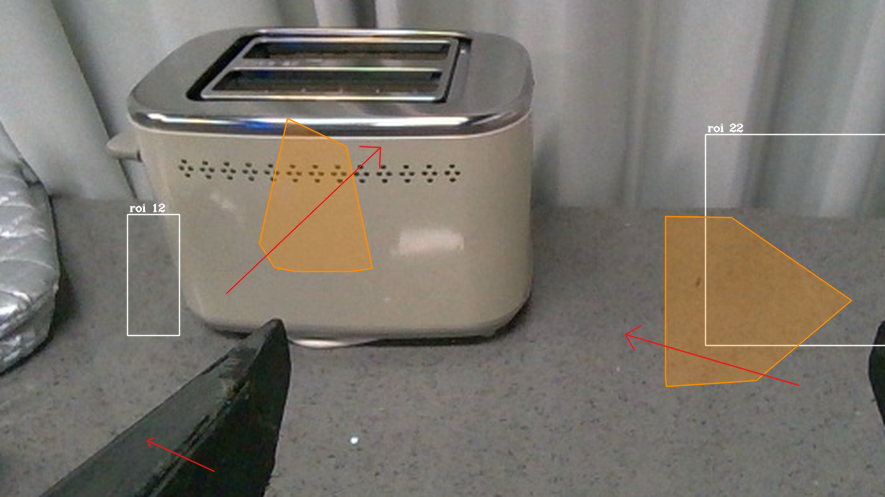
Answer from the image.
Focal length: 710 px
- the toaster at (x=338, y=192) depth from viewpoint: 42 centimetres
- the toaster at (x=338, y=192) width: 23 centimetres
